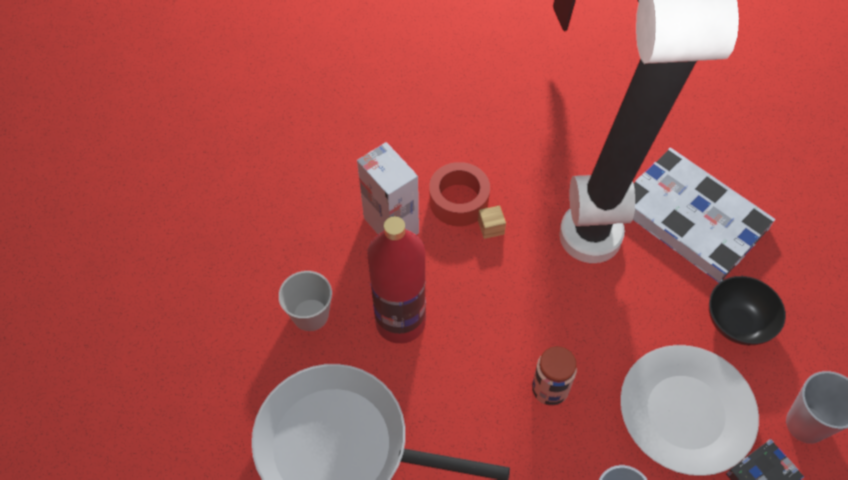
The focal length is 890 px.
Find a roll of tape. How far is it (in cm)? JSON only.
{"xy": [458, 177], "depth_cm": 166.6}
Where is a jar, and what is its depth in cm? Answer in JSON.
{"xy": [554, 375], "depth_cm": 136.5}
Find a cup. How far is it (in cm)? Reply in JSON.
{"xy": [306, 299], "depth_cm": 155.3}
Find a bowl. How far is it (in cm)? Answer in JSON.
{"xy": [746, 310], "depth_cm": 154.1}
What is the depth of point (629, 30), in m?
1.891
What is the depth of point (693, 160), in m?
1.713
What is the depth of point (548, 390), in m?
1.401
